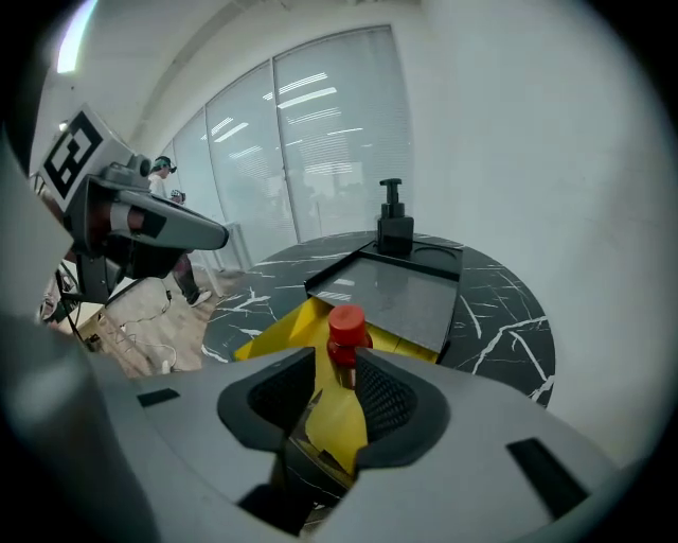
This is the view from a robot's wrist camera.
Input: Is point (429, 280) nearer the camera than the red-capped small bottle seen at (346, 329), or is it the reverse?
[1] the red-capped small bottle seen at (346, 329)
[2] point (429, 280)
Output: 1
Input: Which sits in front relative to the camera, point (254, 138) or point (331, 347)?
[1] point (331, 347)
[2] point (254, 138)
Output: 1
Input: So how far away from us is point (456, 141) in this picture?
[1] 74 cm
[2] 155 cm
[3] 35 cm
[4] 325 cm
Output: 1
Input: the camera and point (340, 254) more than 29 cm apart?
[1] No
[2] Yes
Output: 2
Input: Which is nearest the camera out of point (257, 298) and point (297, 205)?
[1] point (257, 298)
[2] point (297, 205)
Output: 1
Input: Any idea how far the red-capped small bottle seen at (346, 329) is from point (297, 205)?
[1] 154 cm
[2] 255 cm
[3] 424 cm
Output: 1
